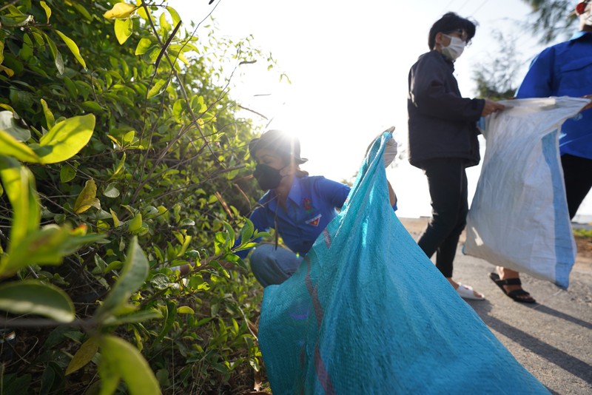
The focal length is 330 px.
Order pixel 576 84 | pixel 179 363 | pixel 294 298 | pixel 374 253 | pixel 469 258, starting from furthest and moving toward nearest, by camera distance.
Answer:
1. pixel 469 258
2. pixel 576 84
3. pixel 179 363
4. pixel 294 298
5. pixel 374 253

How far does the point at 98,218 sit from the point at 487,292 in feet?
8.13

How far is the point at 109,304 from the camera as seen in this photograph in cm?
26

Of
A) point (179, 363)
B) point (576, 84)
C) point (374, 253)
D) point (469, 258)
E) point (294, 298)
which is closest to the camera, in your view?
point (374, 253)

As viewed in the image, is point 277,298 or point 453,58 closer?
point 277,298

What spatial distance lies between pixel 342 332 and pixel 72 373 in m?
0.82

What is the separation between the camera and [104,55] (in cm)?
123

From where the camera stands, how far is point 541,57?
2041 millimetres

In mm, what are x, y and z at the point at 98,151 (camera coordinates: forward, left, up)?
(1087, 656, 153)

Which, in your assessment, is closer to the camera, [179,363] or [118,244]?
[118,244]

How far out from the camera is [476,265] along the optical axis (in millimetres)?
3250

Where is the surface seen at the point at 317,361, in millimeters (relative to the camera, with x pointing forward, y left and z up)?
(674, -45, -337)

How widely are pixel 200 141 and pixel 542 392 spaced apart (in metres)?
1.36

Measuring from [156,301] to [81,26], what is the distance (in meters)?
0.99

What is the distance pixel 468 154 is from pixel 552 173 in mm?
393

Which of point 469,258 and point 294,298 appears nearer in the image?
point 294,298

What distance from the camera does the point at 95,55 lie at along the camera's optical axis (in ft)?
4.00

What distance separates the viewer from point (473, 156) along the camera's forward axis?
1.88 m

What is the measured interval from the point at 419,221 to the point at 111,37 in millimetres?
10647

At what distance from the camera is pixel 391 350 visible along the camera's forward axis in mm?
627

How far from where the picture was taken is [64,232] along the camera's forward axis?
0.82ft

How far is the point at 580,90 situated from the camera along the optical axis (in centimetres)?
191

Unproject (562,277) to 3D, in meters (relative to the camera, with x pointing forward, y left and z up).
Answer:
(1.54, -1.25, -0.38)
